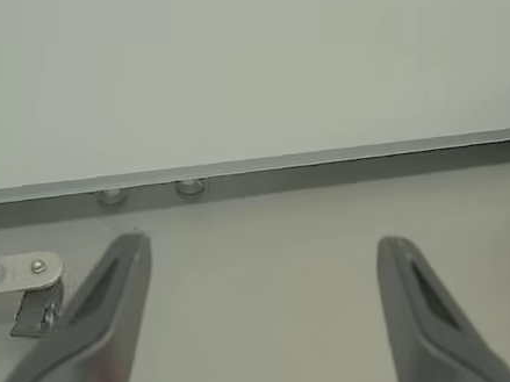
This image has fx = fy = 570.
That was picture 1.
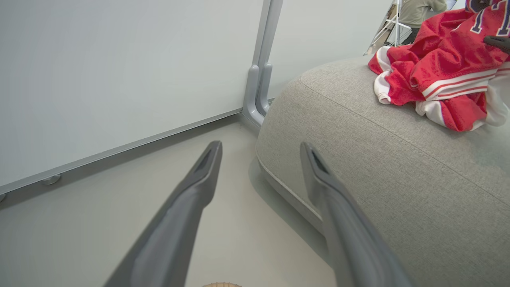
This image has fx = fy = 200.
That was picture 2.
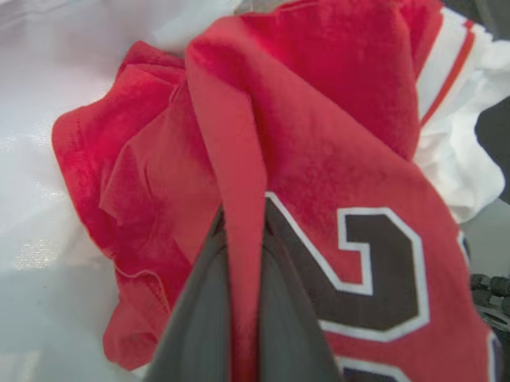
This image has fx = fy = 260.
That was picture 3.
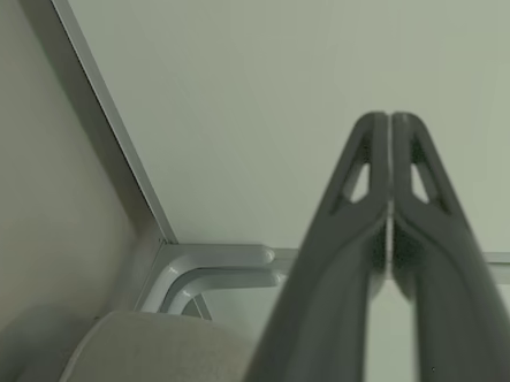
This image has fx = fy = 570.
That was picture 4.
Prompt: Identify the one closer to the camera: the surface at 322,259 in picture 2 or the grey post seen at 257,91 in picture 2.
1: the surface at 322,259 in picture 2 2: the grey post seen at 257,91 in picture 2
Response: 1

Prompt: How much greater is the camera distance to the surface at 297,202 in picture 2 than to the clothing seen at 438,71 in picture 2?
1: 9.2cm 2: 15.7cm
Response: 2

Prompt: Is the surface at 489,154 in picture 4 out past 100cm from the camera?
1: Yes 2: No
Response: 2

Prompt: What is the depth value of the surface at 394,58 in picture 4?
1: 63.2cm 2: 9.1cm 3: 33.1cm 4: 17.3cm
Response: 1

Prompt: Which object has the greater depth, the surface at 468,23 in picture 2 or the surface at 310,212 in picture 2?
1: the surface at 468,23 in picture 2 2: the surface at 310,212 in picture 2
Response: 2

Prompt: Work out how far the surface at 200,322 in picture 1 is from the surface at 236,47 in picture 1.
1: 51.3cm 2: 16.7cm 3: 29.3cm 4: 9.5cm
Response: 3

